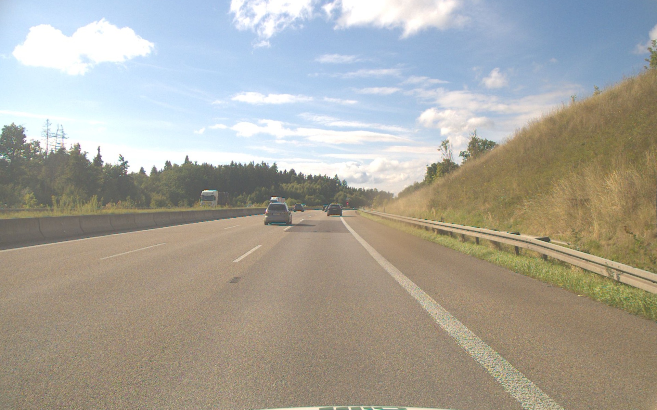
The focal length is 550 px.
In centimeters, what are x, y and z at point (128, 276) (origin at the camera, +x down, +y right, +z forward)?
(149, -426, 1144)

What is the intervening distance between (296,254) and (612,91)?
2678 centimetres

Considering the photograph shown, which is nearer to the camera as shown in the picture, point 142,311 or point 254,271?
point 142,311

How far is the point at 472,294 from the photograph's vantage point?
31.4ft

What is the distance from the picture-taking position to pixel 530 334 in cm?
659

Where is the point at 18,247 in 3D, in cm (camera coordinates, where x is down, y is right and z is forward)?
(143, -1025, 1796)

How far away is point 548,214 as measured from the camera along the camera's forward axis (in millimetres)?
20761

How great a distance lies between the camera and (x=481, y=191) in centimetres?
3473

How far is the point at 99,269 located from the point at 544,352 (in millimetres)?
10041

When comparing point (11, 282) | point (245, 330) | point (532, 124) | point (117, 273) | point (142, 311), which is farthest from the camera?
point (532, 124)

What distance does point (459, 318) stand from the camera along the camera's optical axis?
7549 mm

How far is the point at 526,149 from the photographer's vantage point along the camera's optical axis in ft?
130

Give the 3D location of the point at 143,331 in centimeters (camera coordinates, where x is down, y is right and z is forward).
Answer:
(147, -225, 655)

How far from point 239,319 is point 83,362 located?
2.35 meters

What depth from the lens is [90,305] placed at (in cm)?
812

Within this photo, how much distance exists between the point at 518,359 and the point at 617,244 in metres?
11.5

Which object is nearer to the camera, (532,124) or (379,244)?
(379,244)

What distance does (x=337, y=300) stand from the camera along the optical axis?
351 inches

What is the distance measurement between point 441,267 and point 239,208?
63.8 meters

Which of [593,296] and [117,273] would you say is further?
[117,273]

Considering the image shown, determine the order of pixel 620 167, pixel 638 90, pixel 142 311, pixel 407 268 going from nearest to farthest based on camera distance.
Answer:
pixel 142 311 → pixel 407 268 → pixel 620 167 → pixel 638 90

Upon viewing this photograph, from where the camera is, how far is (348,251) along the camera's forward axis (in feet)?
59.3

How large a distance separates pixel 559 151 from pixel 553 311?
85.2 feet
